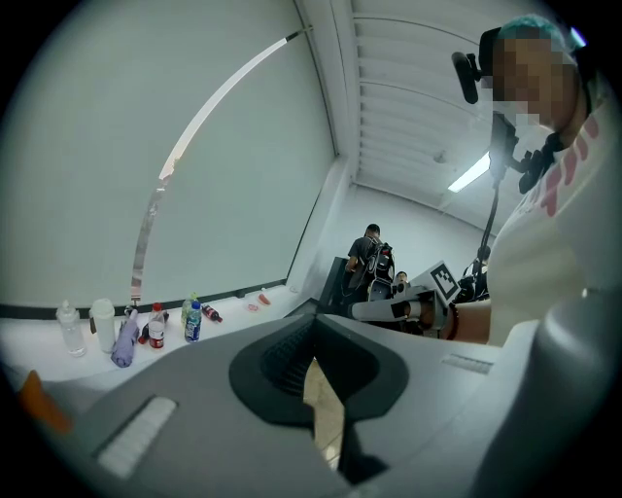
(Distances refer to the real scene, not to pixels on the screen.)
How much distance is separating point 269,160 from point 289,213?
0.623m

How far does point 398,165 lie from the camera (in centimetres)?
224.5

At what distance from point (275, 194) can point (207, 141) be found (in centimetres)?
68.0

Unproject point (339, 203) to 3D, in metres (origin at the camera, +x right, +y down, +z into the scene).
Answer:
(0.509, -0.764, 2.622)

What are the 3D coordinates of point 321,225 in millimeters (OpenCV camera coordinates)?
(131, -286, 2077)

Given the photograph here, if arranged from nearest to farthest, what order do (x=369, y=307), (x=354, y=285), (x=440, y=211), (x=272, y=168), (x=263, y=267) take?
1. (x=369, y=307)
2. (x=272, y=168)
3. (x=263, y=267)
4. (x=354, y=285)
5. (x=440, y=211)

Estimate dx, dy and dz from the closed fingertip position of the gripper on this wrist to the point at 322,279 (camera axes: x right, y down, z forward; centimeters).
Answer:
(20.3, 66.7, 288.8)

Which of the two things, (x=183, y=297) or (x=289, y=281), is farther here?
(x=289, y=281)

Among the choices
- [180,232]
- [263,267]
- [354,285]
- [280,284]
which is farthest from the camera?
[280,284]

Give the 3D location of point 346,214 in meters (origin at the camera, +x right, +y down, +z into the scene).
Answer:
(0.739, -0.659, 3.064)

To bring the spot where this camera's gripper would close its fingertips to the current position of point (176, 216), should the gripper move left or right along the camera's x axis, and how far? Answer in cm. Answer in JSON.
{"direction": "left", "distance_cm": 60.0}

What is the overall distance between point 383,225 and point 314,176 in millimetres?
1896

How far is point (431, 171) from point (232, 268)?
315.7 cm

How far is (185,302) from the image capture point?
1.760 feet

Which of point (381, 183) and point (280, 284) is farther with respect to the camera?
point (381, 183)

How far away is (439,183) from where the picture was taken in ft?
6.883

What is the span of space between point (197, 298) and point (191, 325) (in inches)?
14.04

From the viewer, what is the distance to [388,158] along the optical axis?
2183mm

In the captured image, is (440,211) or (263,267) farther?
(440,211)

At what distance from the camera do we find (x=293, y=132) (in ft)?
3.435

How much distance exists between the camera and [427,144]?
4.989 ft

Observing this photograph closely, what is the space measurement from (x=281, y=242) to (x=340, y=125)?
1.681 meters

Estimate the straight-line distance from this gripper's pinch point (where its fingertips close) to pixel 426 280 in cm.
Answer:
19.8

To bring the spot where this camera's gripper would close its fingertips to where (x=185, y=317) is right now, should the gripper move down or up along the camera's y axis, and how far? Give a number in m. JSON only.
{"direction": "down", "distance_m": 0.275}

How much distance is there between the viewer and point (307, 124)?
1162mm

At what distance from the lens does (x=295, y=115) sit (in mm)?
960

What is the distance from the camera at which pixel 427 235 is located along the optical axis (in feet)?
8.699
